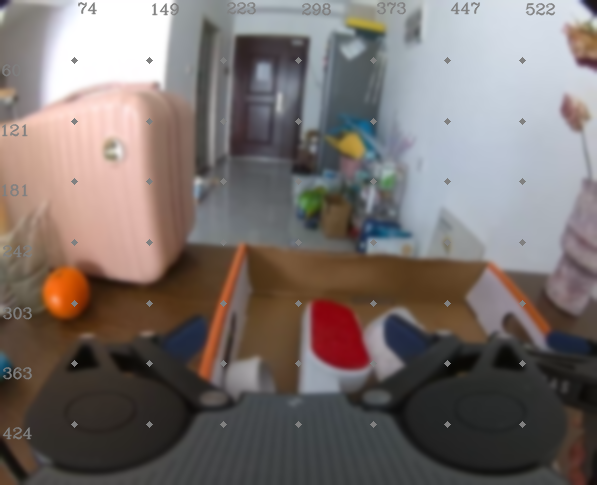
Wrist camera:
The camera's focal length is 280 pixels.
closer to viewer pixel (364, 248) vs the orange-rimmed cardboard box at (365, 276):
The orange-rimmed cardboard box at (365, 276)
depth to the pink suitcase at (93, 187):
24 cm
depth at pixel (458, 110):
109 cm
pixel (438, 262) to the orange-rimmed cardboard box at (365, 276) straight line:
9 cm
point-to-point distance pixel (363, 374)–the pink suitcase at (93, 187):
31 cm
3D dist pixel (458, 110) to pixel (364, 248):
103 cm
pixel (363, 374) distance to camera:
18 cm
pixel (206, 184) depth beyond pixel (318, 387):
265 cm
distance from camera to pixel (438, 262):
31 cm
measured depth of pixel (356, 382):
17 cm
